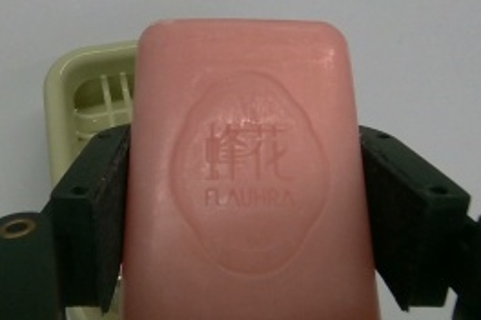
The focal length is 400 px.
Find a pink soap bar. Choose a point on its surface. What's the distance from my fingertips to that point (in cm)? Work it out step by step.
Where the fingertips would meet: at (230, 157), depth ≈ 11.4 cm
Pink soap bar: at (248, 264), depth ≈ 6.8 cm
Forward = object depth − fingertip depth = 6.8 − 11.4 = -4.6 cm
Right of the fingertips ≈ -0.1 cm
Down from the fingertips ≈ 1.6 cm
Total distance = √(forward² + right² + down²) = √((-4.6)² + (-0.1)² + 1.6²) = 4.9 cm
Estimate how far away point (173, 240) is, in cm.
6.9
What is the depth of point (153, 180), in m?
0.071
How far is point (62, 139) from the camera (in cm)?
15.4
